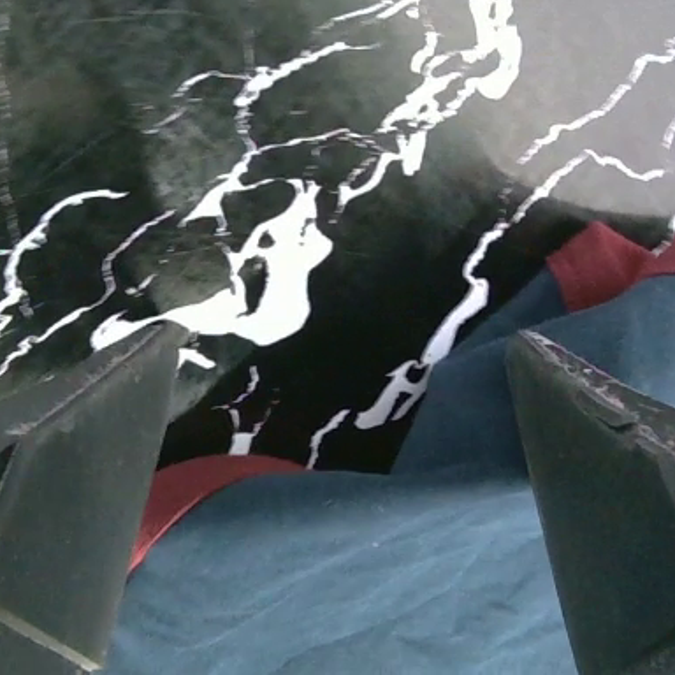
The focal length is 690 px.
The side of the gripper that the cloth at (415,568) is on is the right.
